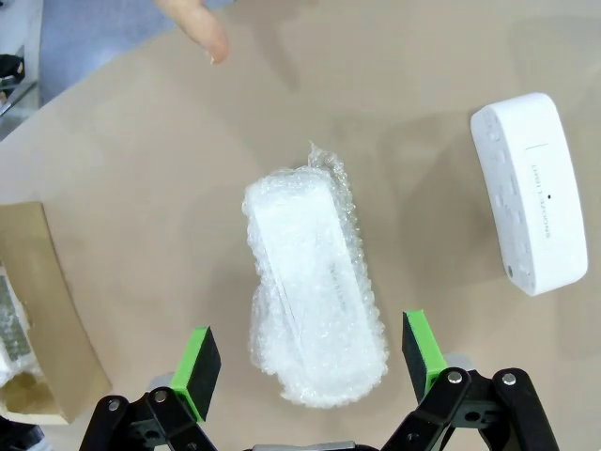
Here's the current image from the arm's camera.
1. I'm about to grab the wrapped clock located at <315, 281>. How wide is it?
around 2.9 inches
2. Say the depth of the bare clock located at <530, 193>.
around 7.1 inches
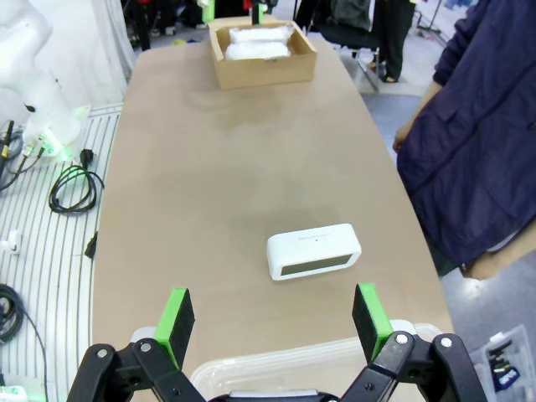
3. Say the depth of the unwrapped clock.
around 16.6 inches
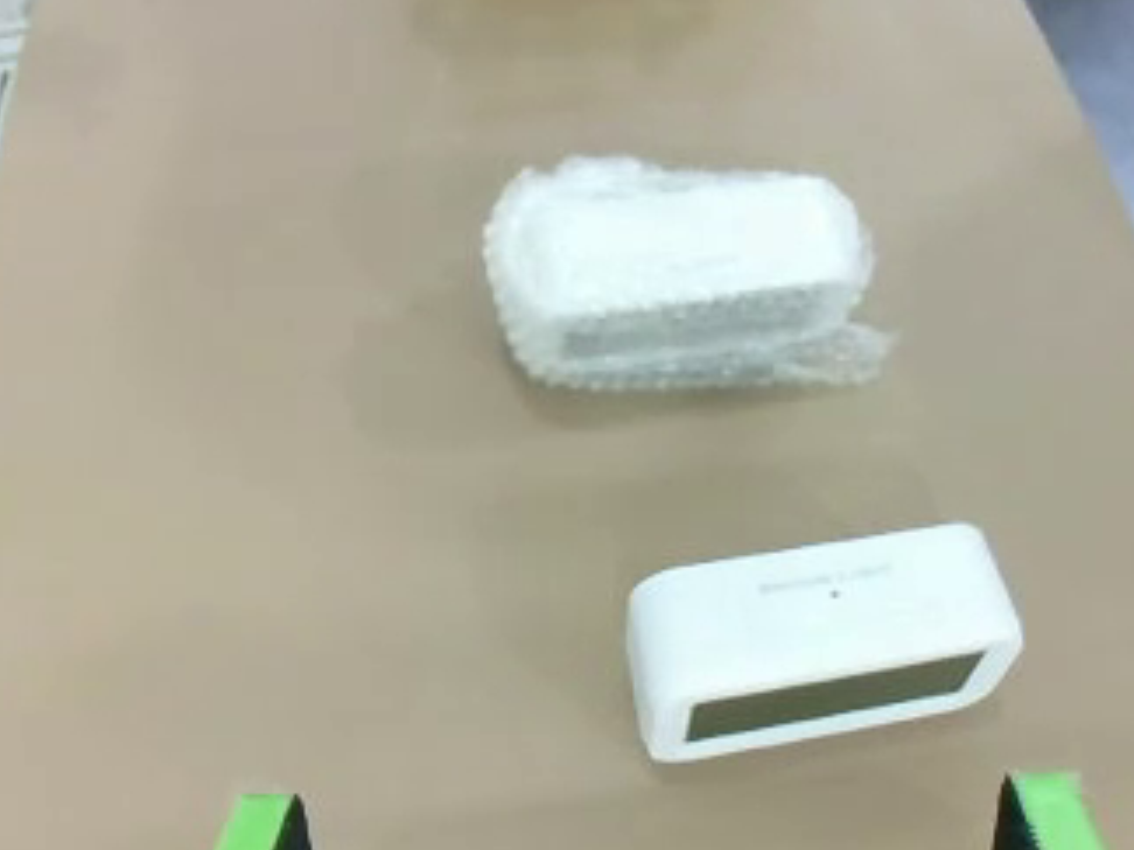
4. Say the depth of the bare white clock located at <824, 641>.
around 16.7 inches
